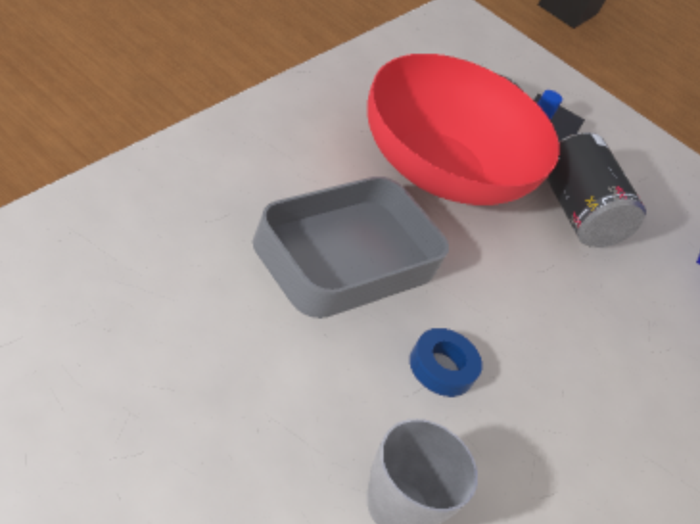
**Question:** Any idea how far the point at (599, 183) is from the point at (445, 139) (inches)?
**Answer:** ~7.0 inches

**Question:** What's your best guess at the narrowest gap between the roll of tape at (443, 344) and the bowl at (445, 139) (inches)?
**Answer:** ~6.1 inches

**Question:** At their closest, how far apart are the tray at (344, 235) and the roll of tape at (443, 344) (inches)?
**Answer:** ~2.2 inches

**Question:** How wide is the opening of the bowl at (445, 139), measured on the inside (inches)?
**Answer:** ~8.2 inches

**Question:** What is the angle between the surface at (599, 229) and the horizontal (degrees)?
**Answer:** ~90 deg

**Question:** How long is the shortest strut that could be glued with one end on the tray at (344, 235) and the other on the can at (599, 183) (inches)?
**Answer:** ~6.8 inches

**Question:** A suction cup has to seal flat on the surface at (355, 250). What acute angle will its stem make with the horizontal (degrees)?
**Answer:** ~90 deg

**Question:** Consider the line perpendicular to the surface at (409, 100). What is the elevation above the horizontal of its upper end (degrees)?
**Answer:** ~51 deg

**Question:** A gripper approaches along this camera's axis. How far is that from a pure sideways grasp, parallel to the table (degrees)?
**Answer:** ~44 deg

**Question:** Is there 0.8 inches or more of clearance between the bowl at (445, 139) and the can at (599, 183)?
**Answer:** no

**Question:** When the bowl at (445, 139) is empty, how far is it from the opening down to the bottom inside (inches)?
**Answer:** ~2.7 inches

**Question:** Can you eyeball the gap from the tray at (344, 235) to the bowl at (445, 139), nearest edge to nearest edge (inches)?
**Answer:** ~0.6 inches

